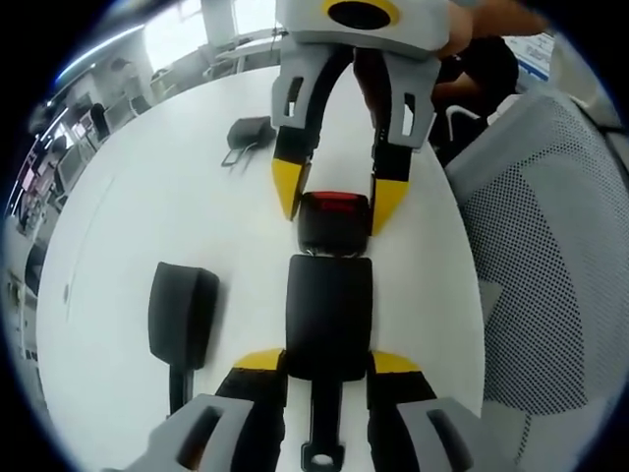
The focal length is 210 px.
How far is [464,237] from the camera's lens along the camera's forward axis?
0.532 feet

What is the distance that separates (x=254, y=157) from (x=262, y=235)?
10.6cm

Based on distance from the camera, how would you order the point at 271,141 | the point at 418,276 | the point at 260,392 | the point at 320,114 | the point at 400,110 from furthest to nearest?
the point at 271,141 → the point at 418,276 → the point at 320,114 → the point at 400,110 → the point at 260,392

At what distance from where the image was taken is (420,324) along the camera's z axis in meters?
0.132

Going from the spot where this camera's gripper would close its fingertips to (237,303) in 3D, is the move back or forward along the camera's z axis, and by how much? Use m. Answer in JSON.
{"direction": "forward", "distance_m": 0.025}

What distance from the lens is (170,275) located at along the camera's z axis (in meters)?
0.120

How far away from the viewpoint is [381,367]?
0.084 metres

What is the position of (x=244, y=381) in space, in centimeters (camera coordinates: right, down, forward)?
(-3.4, 5.6, 7.1)

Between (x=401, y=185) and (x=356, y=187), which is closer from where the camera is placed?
(x=401, y=185)

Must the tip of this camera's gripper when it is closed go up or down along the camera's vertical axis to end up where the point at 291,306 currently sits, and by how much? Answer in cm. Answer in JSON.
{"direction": "up", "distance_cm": 2.8}

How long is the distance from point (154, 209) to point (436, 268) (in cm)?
30.0

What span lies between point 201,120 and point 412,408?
437mm

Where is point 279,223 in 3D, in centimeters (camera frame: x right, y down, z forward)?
(-3.6, -2.2, 16.9)

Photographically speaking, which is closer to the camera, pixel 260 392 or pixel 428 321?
pixel 260 392

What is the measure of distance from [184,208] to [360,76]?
20.4cm

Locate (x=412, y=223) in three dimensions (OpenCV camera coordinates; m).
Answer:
(0.077, -0.023, 0.168)

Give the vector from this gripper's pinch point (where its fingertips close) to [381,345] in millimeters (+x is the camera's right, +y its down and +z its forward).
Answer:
(36, 6, 12)

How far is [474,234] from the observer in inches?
7.02

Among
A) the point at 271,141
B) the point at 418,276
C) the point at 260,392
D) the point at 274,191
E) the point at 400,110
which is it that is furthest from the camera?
the point at 271,141

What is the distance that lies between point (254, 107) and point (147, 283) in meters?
0.302

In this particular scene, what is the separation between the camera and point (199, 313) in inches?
4.70

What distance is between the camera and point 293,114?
4.36 inches

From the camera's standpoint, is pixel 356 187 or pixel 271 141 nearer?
pixel 356 187

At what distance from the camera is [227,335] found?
5.12 inches

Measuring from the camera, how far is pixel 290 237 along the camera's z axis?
16.3 cm

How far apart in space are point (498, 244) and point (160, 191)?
1.270 ft

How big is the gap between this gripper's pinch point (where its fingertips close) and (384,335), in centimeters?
4.1
